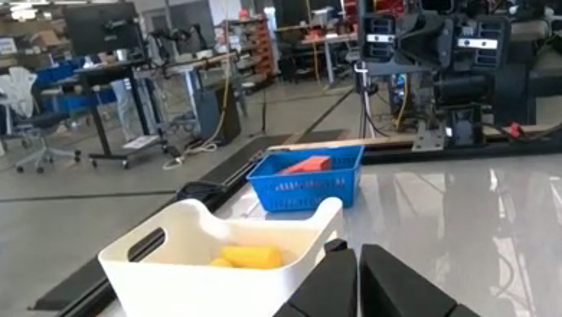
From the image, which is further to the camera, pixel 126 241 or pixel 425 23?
pixel 425 23

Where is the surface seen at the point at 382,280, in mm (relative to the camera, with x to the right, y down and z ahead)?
(18, 22, 82)

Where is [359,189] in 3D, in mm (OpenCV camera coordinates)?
(110, 43, 641)

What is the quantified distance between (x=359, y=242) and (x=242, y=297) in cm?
17.6

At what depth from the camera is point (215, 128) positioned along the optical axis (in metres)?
4.453

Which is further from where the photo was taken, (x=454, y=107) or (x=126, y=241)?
(x=454, y=107)

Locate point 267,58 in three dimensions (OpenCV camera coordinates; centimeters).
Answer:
(-13.1, -102.7, 489.1)

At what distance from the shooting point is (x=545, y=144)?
0.626m

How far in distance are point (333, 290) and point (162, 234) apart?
44.9cm

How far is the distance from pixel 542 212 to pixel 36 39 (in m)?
5.466

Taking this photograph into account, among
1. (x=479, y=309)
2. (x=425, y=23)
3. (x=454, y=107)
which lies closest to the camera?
(x=479, y=309)

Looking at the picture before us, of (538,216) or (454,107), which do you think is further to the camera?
(454,107)

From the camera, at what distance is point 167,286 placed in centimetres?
39.5

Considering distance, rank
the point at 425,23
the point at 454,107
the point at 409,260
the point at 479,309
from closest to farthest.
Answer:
the point at 479,309, the point at 409,260, the point at 425,23, the point at 454,107

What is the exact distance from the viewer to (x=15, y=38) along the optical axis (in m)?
4.959

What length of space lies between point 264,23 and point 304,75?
655 millimetres

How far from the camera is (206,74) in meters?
4.631

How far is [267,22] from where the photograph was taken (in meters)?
4.796

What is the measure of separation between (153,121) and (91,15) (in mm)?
1128

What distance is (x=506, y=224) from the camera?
18.11 inches

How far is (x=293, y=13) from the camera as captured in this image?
16.043 feet

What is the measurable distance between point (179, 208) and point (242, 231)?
0.073m

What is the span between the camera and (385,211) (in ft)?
1.823
